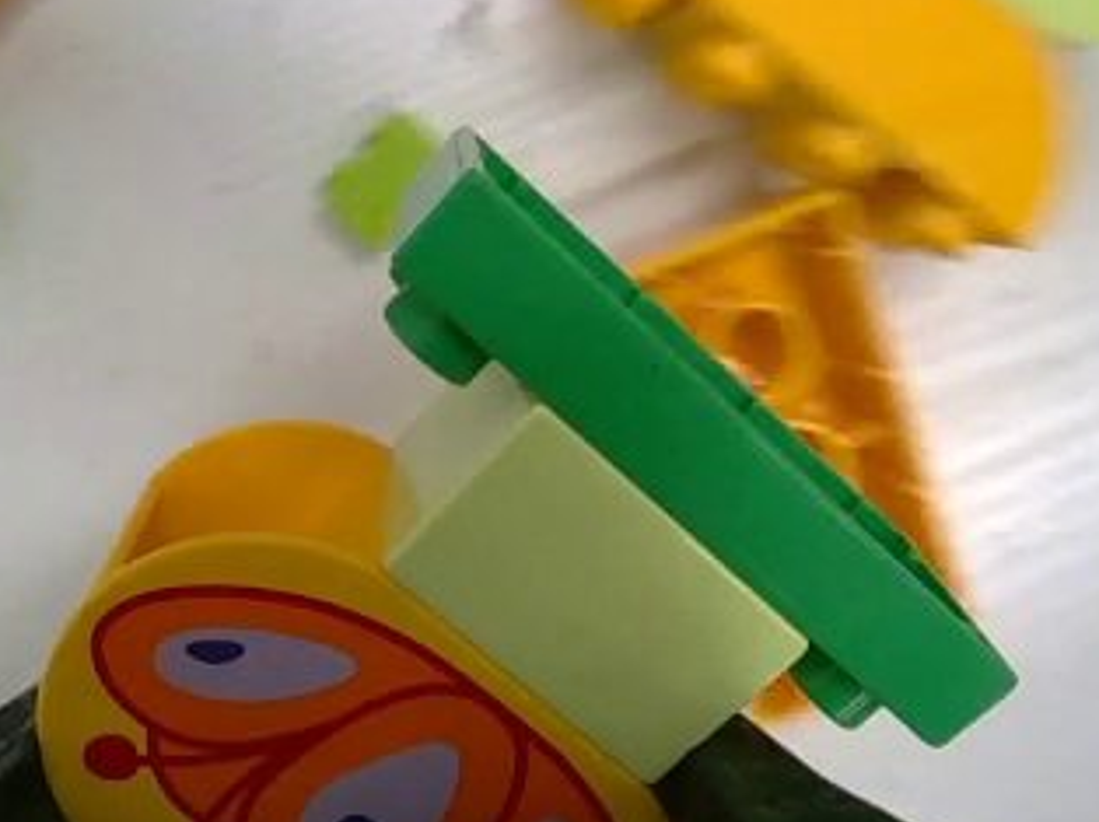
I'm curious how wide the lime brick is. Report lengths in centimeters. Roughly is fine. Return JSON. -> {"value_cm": 2}
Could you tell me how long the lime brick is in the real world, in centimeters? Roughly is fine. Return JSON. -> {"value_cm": 4}
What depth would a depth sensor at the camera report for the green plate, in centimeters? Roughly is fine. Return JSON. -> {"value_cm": 10}
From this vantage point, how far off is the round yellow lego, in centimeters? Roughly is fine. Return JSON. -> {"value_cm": 11}
